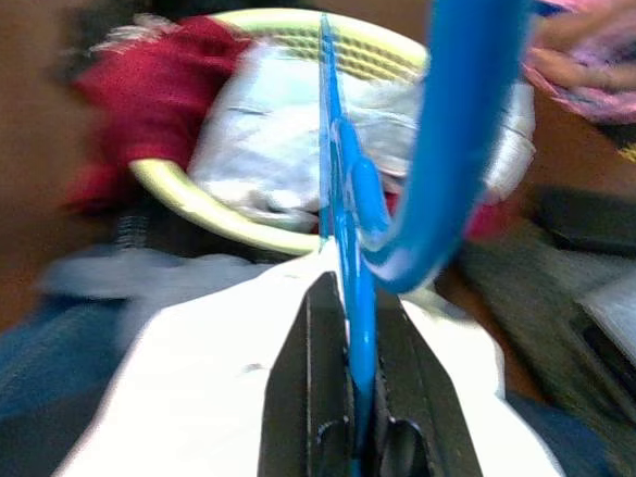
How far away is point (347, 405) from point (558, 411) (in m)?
0.260

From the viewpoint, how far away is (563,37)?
0.904 metres

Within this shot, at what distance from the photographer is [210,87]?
14.75 inches

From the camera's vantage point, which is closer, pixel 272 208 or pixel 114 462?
pixel 114 462

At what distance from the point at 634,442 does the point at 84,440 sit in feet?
1.049

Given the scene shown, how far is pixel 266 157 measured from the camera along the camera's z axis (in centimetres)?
31.0

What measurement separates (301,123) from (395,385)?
26.8cm

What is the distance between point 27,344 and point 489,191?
0.304m

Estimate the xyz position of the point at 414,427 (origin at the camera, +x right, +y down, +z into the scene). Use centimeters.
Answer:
(1.4, 2.7, 6.4)

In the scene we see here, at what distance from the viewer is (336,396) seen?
0.067 metres

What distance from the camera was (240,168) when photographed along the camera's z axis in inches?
12.20

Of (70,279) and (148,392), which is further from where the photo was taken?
(70,279)

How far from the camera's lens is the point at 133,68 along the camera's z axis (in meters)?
0.332

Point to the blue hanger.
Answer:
(354, 222)

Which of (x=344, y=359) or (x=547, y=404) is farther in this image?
(x=547, y=404)

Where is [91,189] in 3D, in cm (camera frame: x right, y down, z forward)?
(-18.6, -4.0, 35.9)

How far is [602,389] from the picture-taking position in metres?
0.309

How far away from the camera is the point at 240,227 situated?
275 mm
